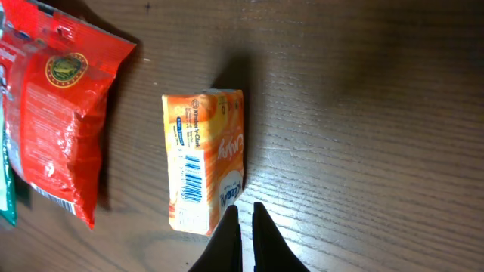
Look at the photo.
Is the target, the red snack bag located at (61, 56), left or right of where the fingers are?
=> left
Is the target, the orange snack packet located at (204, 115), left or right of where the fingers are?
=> left
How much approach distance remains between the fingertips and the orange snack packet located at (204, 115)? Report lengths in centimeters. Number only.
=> 3.6
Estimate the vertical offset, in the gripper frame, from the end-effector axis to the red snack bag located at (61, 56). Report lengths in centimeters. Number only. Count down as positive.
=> -5.0
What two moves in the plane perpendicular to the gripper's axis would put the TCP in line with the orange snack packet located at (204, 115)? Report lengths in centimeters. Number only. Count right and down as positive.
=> -1.6, -3.2
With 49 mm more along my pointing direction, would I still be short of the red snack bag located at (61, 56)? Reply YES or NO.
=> YES.
